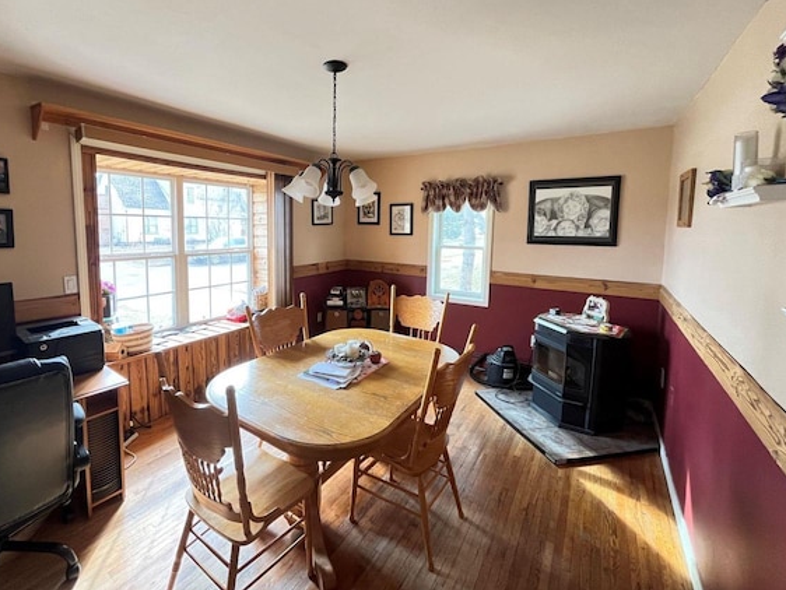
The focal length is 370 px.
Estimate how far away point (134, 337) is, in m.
2.641
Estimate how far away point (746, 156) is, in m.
1.158
